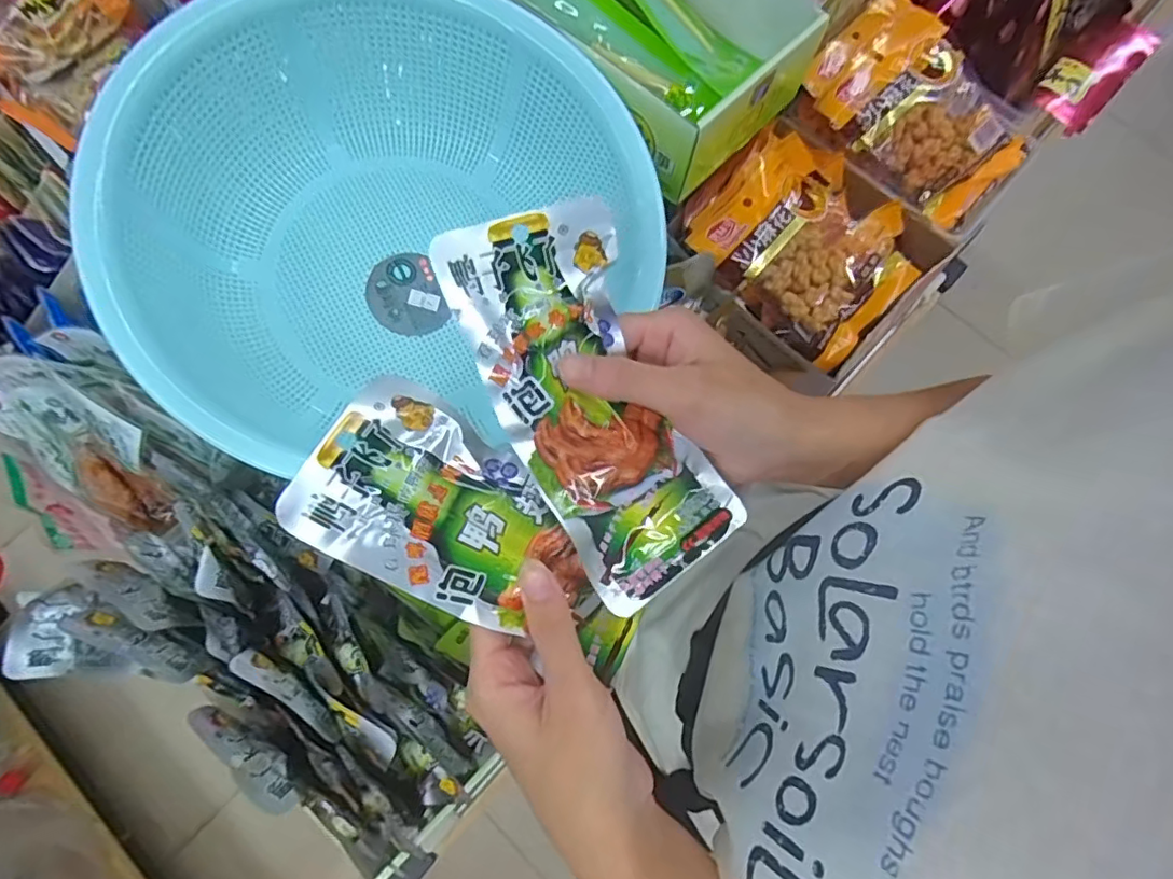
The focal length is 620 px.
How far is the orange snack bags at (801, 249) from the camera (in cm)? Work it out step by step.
Opposite edges: (716, 173), (880, 319)
Actual size ≈ 17.7 cm
Size in the image = √((880 − 716)² + (319 − 173)²) = 220 px
Distance = focal length × actual size / size in the image = 620 × 17.7 / 220 = 49.9 cm
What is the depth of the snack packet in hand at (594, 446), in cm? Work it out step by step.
Opposite edges: (504, 216), (671, 582)
Actual size ≈ 19.0 cm
Size in the image = √((671 − 504)² + (582 − 216)²) = 402 px
Distance = focal length × actual size / size in the image = 620 × 19.0 / 402 = 29.3 cm
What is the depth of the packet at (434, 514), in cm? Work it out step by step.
Opposite edges: (307, 457), (637, 621)
Actual size ≈ 16.9 cm
Size in the image = √((637 − 307)² + (621 − 457)²) = 369 px
Distance = focal length × actual size / size in the image = 620 × 16.9 / 369 = 28.4 cm
